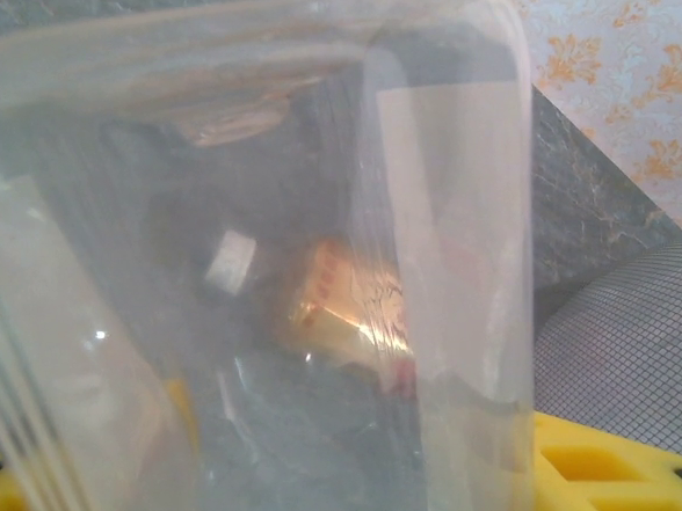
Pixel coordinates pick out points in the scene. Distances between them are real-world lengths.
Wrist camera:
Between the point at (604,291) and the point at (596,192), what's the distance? 205 mm.
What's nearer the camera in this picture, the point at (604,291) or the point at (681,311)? The point at (681,311).
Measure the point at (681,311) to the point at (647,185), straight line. 315 mm.
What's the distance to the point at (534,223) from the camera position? 399 mm.
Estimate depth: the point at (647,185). 480 mm.
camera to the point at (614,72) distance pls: 421 mm.
